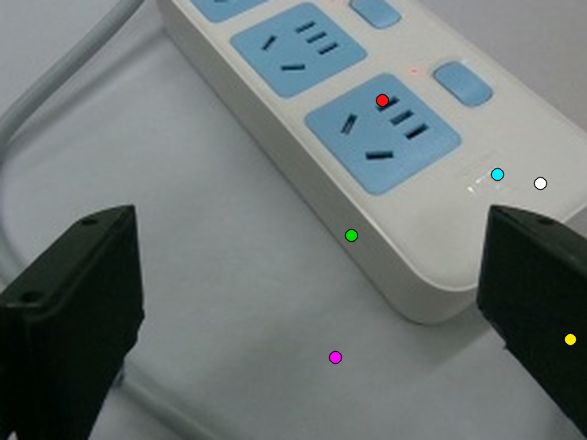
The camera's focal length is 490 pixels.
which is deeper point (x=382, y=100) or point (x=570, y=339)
point (x=382, y=100)
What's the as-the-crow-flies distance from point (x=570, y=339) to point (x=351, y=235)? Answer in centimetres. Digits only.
7.5
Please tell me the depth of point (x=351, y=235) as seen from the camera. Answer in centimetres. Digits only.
14.6
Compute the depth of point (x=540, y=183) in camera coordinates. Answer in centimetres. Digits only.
14.0
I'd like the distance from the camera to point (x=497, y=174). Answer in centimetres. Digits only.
14.0
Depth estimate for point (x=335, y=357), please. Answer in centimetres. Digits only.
14.3
